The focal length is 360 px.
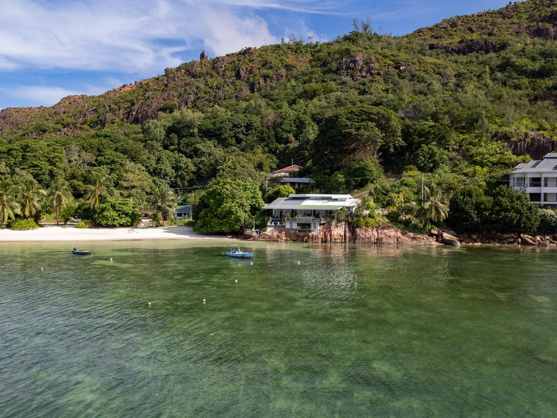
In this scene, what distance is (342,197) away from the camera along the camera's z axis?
199 ft

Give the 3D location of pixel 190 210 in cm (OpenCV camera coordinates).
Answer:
(-1904, 33, 7665)

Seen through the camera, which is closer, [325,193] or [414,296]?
[414,296]

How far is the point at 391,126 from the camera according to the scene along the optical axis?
71.9 metres

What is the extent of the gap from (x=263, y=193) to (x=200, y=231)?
46.9 ft

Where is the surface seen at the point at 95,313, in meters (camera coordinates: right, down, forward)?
(-11.62, 6.67, 22.21)

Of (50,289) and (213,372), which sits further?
(50,289)

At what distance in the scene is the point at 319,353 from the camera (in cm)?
1754

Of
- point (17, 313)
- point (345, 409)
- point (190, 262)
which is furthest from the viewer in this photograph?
point (190, 262)

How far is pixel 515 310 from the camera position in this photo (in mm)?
24739

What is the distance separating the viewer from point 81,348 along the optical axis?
679 inches

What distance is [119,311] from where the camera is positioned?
74.6 ft

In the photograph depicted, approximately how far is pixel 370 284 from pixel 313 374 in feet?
52.9

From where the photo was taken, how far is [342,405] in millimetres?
13385

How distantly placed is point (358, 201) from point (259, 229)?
16742 mm

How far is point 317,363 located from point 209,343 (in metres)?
5.52

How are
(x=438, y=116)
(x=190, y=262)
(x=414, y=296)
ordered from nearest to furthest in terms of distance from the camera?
(x=414, y=296)
(x=190, y=262)
(x=438, y=116)

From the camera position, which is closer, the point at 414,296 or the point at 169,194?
the point at 414,296

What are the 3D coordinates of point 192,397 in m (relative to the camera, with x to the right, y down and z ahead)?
(-3.24, 7.11, 13.43)

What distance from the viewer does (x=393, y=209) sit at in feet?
188

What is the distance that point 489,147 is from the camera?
71338 millimetres

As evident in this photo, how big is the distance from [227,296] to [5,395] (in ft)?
49.5

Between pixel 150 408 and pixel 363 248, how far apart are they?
1605 inches
